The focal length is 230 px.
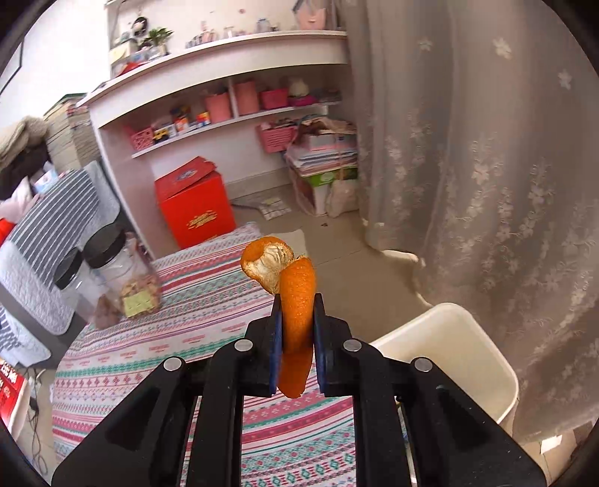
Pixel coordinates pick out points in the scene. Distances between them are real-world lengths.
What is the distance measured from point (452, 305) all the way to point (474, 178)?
0.236 m

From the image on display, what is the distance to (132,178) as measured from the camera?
72.7 cm

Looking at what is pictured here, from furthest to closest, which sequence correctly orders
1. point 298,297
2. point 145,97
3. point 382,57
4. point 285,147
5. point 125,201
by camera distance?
point 285,147 > point 125,201 > point 145,97 > point 382,57 > point 298,297

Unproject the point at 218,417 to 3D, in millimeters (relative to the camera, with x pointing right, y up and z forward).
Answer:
(-21, -44, 44)

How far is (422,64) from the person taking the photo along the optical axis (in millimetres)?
363

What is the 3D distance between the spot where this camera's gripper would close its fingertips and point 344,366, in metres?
0.060

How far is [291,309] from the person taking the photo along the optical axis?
0.336ft

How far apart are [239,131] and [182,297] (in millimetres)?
925

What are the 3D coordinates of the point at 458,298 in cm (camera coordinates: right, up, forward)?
(42.6, -14.4, 50.3)

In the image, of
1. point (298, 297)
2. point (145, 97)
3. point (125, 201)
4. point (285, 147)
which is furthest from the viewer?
point (285, 147)

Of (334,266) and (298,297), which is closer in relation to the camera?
(298,297)

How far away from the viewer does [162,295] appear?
15.59 inches

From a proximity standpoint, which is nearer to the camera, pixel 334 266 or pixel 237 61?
pixel 237 61

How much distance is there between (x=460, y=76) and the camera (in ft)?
0.823

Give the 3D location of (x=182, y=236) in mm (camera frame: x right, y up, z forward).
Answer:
(-456, 30, 819)

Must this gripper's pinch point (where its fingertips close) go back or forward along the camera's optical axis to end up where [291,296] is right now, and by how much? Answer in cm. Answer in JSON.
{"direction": "back", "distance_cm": 2.4}

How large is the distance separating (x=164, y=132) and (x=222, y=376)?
1041 millimetres

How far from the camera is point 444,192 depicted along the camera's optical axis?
415 mm

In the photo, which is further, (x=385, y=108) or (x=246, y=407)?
(x=385, y=108)

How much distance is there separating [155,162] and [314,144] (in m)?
0.793

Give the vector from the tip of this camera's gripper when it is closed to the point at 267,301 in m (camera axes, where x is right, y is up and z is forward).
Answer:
(-0.054, -0.058, 0.241)

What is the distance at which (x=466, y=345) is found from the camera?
0.285m

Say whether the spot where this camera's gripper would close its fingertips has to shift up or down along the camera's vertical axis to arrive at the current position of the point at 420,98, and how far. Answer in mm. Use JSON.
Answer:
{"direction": "up", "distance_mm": 394}

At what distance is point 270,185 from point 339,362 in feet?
4.102

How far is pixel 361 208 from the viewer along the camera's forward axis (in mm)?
890

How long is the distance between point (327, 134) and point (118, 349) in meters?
0.899

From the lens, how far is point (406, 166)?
0.553 metres
